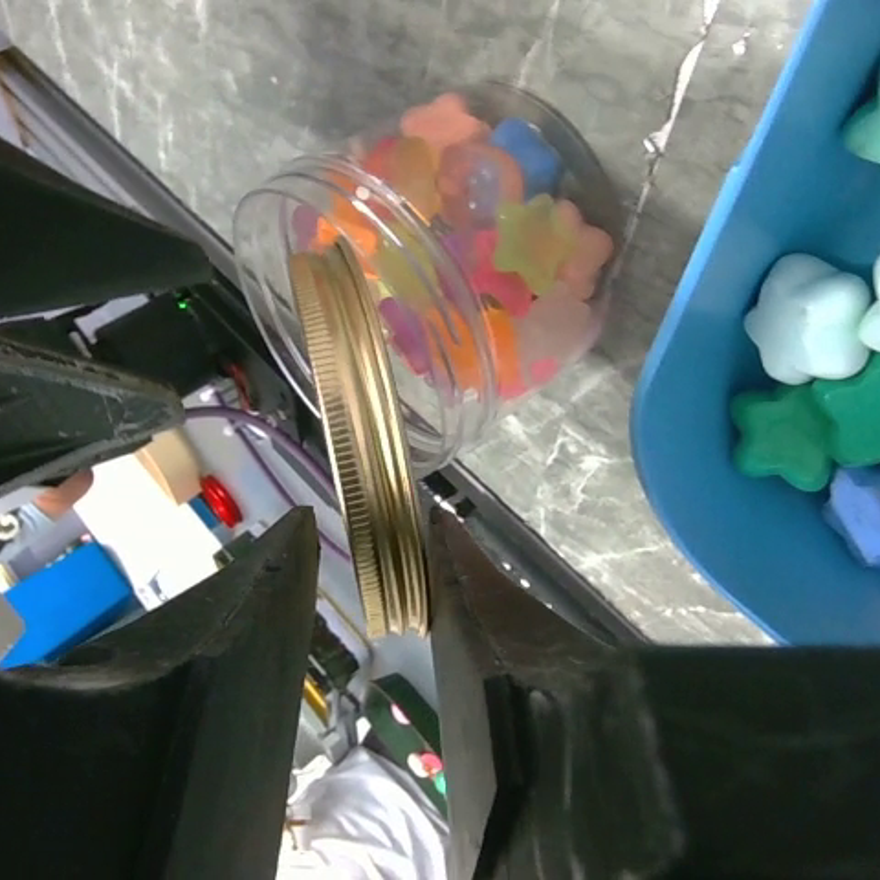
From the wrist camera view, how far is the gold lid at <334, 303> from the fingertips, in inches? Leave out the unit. 2.0
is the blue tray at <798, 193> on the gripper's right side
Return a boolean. True
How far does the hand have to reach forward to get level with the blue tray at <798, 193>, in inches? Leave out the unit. 0.8
